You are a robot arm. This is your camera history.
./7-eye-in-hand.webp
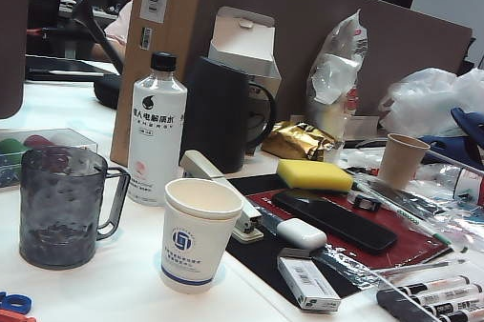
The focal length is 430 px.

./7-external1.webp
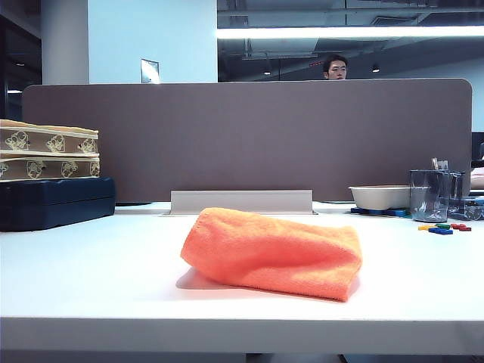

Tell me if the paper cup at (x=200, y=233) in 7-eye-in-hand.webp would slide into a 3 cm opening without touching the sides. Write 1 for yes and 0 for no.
0
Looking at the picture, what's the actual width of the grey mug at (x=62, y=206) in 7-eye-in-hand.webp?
10.0 cm
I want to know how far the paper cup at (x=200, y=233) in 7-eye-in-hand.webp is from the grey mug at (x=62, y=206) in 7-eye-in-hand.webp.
12.5 cm
